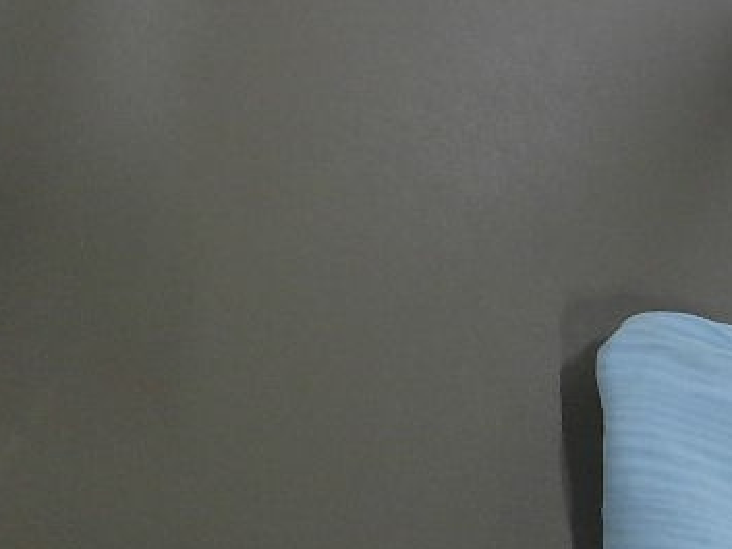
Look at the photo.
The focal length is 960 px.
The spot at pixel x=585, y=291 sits 34.0 cm from the camera.
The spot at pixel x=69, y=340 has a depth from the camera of 28.1 cm.
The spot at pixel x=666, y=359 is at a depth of 33.1 cm.
